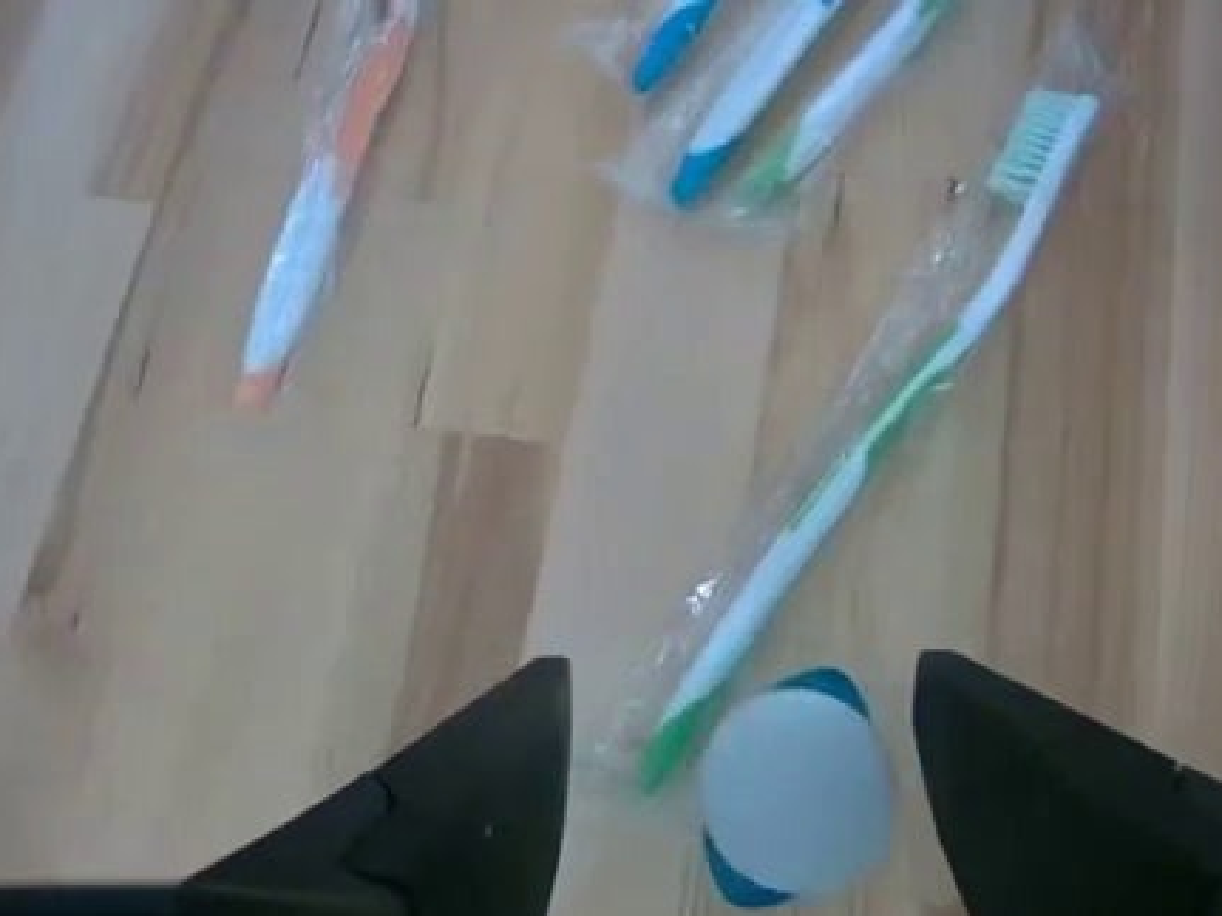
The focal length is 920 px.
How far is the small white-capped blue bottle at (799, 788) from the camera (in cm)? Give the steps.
Real span ≈ 2.2 cm
Edges: (701, 808), (885, 771)
Span in the image = √((885 - 701)² + (808 - 771)²) = 188 px
Distance = focal length × real span / span in the image = 920 × 2.2 / 188 = 10.8 cm
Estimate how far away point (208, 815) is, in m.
0.206
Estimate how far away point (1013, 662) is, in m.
0.189
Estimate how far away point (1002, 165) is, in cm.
21.0
